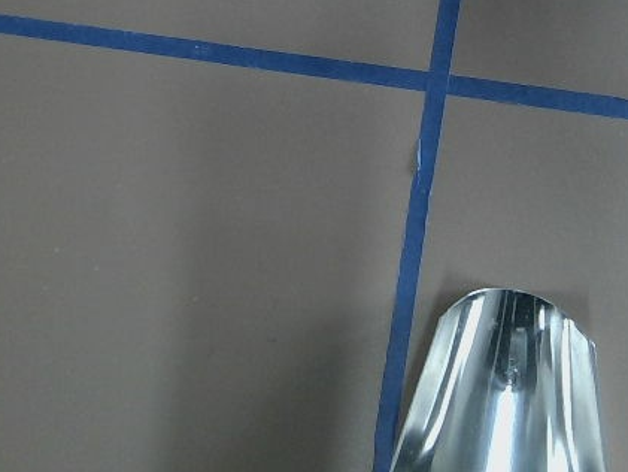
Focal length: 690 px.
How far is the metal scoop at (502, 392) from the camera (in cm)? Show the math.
Physical span ≈ 8.3 cm
Opposite edges: (415, 392), (595, 392)
Apparent span = 595 - 415 = 180 px
Depth = focal length · physical span / apparent span = 690 · 8.3 / 180 = 31.8 cm
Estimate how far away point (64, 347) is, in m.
0.35
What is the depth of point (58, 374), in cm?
35.5
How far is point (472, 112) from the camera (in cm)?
33.8
